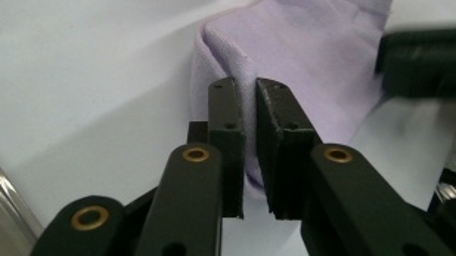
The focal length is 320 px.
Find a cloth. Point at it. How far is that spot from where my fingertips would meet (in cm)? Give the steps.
Where the fingertips would meet: at (242, 106), depth ≈ 11.2 cm
Cloth: at (300, 39), depth ≈ 17.2 cm
Ahead = object depth − fingertip depth = 17.2 − 11.2 = 6.0 cm
Right of the fingertips ≈ 3.7 cm
Down from the fingertips ≈ -3.5 cm
Distance = √(ahead² + right² + down²) = √(6.0² + 3.7² + (-3.5)²) = 7.9 cm
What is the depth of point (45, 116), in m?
0.108
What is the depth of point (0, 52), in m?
0.112
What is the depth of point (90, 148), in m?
0.109
